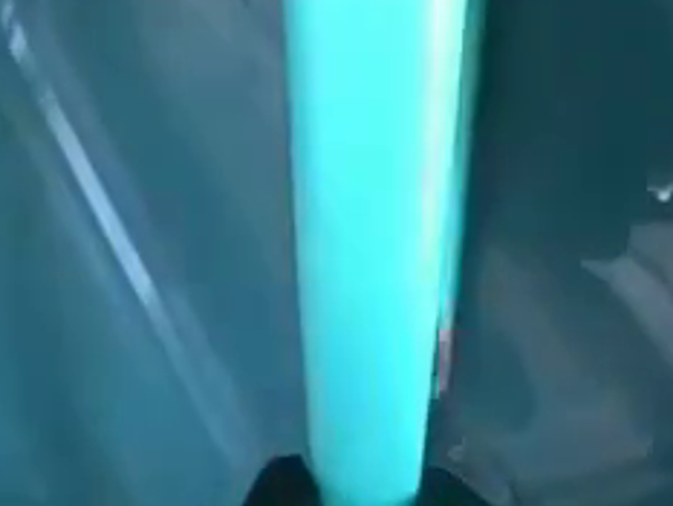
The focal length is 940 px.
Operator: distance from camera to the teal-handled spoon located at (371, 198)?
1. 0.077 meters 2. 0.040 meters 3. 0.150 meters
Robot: 1. 0.077 meters
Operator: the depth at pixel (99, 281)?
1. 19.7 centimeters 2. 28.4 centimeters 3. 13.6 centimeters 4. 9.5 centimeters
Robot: 1. 19.7 centimeters
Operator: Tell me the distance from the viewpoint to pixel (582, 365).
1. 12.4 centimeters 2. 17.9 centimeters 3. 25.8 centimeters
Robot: 2. 17.9 centimeters
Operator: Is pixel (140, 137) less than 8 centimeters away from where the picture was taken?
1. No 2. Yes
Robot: 1. No
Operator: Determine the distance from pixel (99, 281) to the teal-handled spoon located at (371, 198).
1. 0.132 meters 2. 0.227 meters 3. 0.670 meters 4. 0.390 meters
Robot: 1. 0.132 meters
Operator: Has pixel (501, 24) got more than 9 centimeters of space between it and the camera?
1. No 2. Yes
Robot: 2. Yes
